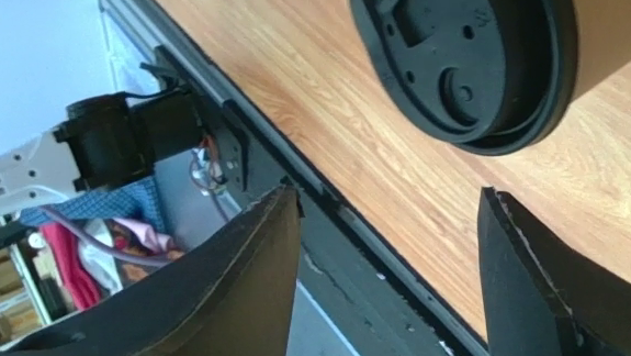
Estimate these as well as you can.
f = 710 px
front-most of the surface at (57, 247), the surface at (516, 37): surface at (516, 37)
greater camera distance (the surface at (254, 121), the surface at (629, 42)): surface at (254, 121)
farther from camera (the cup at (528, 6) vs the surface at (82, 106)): surface at (82, 106)
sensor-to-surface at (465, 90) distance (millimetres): 211
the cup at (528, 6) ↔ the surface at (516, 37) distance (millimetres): 9
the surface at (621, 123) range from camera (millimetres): 293
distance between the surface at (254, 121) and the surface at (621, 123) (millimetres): 418
